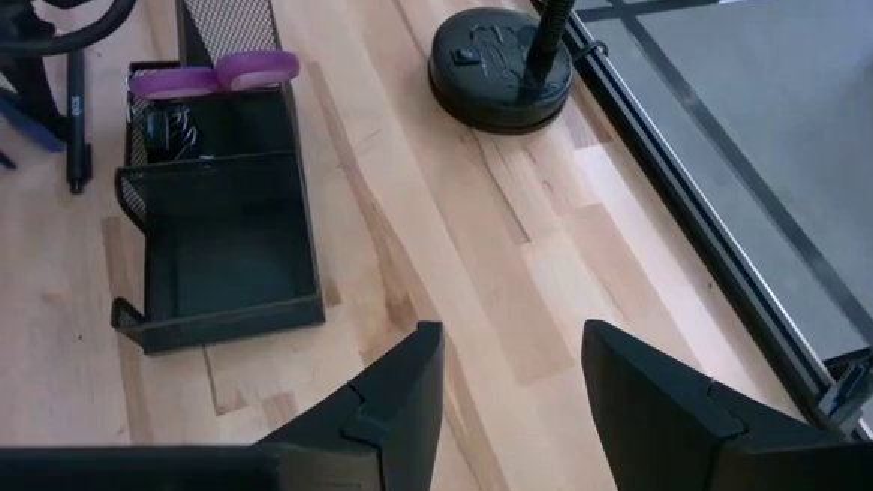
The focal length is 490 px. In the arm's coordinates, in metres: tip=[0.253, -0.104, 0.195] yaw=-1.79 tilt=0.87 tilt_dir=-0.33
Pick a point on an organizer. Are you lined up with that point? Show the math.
Organizer: pixel (214, 205)
Spot straight below the gripper: (452, 463)
Error right in the image: about -0.166 m
Error up in the image: about 0.159 m
Image right, in the arm's axes = (cos(yaw), sin(yaw)) = (cos(-1.79), sin(-1.79)) = (-0.217, -0.976)
Image up, in the arm's axes = (-sin(yaw), cos(yaw)) = (0.976, -0.217)
Move = error right * image right + error up * image up = -0.166 * (-0.217, -0.976) + 0.159 * (0.976, -0.217) = (0.191, 0.128) m
Target = tip + move = (0.253, -0.104) + (0.191, 0.128) = (0.444, 0.024) m
Length of the move = sqrt(0.191^2 + 0.128^2) = 0.230 m
Lined up (within 0.02 m)? 0.230 >= 0.02, so no
